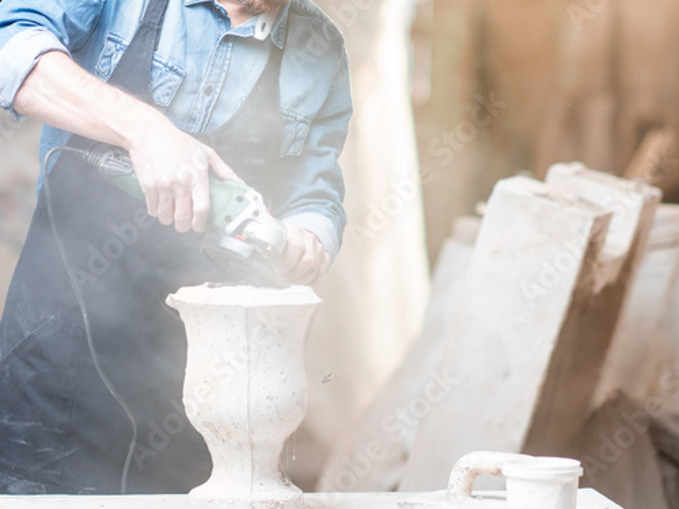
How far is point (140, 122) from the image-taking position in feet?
7.38

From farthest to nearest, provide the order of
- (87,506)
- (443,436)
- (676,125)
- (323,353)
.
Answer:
(676,125) > (323,353) > (443,436) > (87,506)

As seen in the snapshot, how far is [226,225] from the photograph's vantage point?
2.25m

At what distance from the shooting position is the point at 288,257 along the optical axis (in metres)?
2.40

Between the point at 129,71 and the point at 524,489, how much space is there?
43.0 inches

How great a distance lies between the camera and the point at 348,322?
571cm

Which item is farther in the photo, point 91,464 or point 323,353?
point 323,353

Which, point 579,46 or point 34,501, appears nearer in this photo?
point 34,501

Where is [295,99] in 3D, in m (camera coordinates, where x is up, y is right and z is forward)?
(0.31, -0.09, 2.61)

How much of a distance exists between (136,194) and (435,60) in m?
6.60

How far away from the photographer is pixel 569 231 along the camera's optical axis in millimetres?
3670

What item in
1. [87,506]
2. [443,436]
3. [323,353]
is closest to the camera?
[87,506]

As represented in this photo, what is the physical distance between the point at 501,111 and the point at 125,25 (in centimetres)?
644

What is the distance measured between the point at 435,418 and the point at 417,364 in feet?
2.23

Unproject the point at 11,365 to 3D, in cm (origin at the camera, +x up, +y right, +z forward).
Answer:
(-22, -65, 257)

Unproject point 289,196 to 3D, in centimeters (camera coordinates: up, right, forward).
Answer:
(12, -10, 260)

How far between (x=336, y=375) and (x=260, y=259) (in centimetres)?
351

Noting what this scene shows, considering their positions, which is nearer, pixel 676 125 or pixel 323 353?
pixel 323 353

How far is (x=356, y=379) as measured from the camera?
5720mm

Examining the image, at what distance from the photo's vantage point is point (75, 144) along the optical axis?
249cm

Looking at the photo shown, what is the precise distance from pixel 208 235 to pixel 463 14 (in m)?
6.71

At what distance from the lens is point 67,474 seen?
2.58 metres

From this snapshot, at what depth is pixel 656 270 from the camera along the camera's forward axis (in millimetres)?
4824
